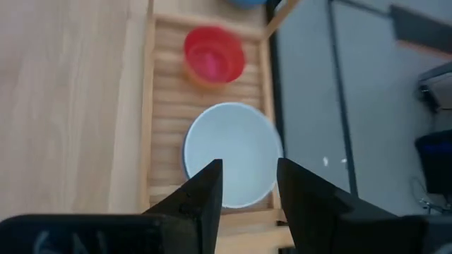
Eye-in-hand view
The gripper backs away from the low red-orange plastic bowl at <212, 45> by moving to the right.
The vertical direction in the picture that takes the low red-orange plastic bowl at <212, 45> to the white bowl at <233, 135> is down.
